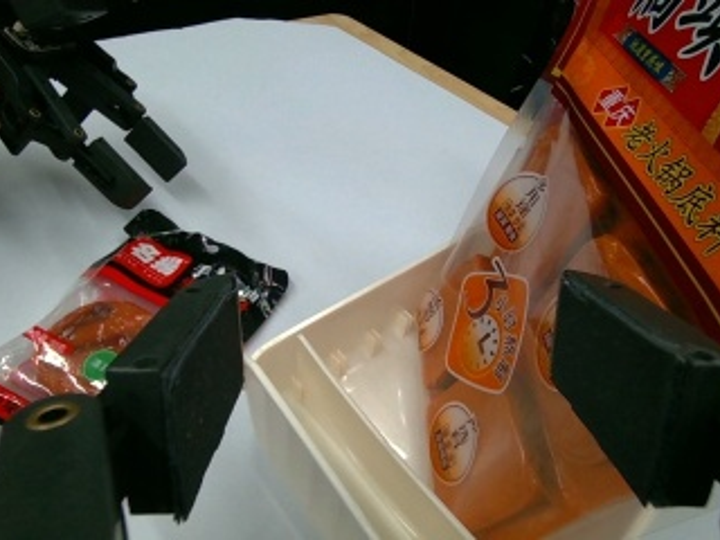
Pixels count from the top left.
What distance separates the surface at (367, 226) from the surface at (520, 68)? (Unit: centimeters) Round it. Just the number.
159
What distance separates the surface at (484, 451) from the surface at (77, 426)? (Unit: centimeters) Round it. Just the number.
17
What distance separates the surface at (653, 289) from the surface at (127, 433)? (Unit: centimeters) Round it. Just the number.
13
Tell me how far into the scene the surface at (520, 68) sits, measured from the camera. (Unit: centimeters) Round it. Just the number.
170
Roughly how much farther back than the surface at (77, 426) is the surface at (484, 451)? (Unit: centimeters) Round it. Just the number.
13
